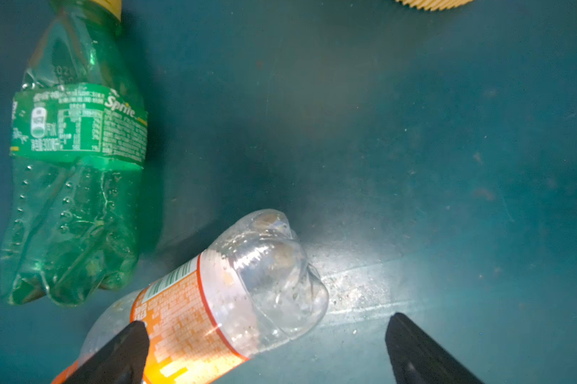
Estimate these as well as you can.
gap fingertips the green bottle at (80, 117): 0.114 metres.
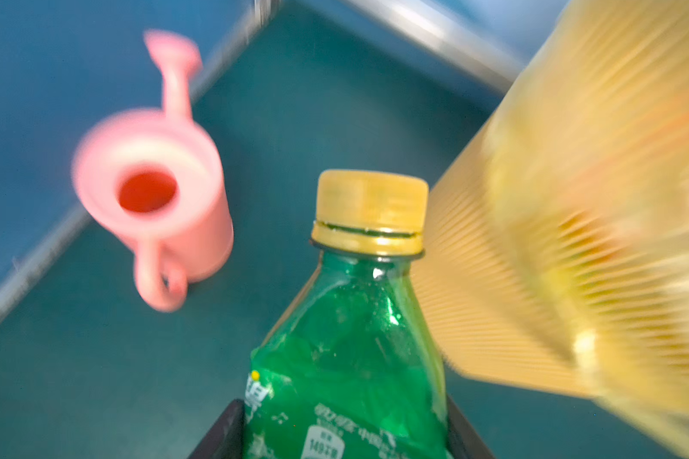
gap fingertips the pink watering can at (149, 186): 0.205 metres.
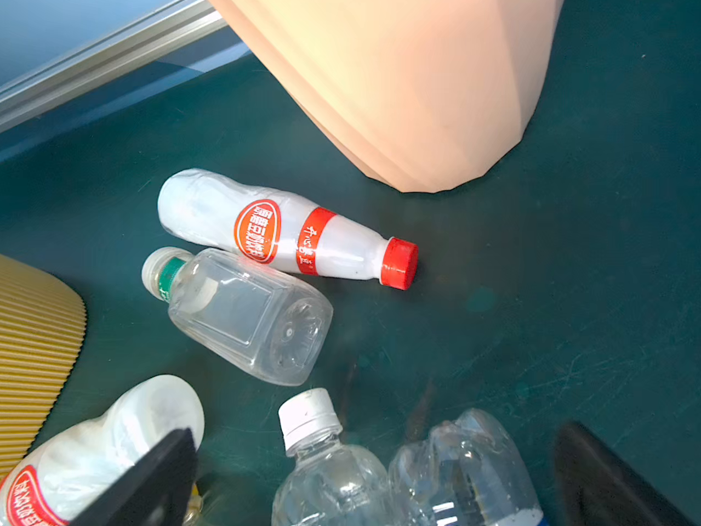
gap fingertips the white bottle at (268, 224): 0.181 metres.
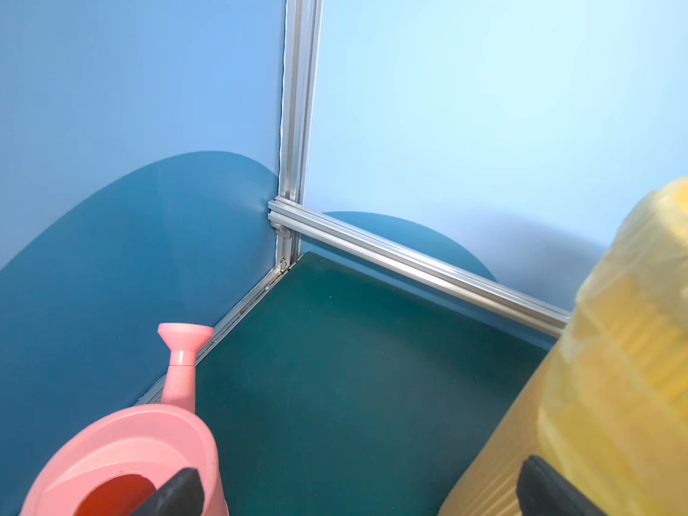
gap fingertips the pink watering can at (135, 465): 0.163 metres.
